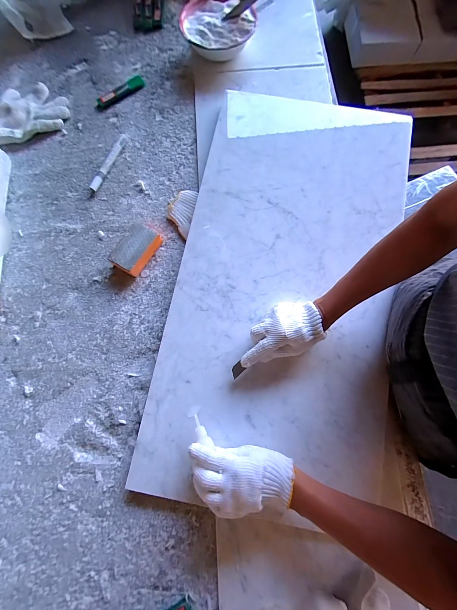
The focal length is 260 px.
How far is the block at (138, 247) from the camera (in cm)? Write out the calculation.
Edges: (150, 228), (120, 269)
Actual span ≈ 10.0 cm
Span in pixels = √((150 - 120)² + (269 - 228)²) = 51 px
Distance = focal length · actual span / span in pixels = 260 · 10.0 / 51 = 51.0 cm
